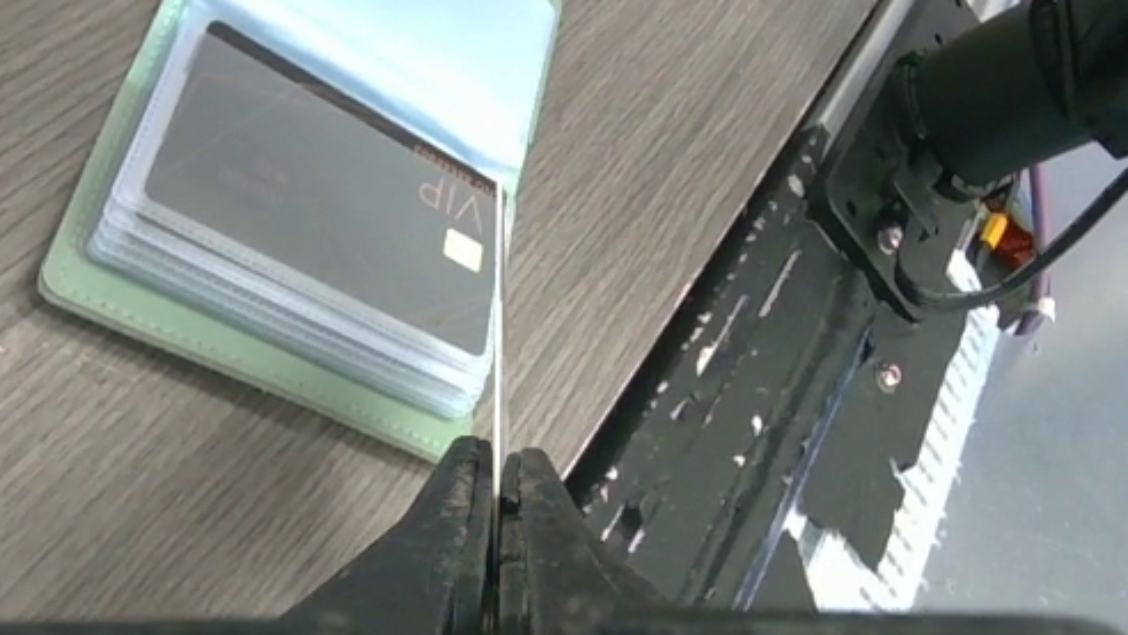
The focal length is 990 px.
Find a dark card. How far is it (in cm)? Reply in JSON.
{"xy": [290, 170], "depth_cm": 22.2}
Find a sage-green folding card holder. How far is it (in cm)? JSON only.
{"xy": [85, 287], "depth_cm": 19.7}
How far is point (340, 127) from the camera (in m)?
0.235
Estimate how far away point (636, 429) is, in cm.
28.9
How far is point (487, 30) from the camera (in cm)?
27.4
